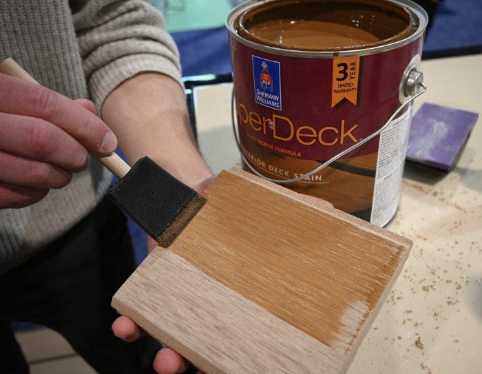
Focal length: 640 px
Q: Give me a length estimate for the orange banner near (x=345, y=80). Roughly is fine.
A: 0.04m
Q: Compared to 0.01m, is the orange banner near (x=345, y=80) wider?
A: yes
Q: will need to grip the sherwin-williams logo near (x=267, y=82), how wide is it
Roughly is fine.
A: 0.02m
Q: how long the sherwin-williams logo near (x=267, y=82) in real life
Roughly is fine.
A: 0.04m
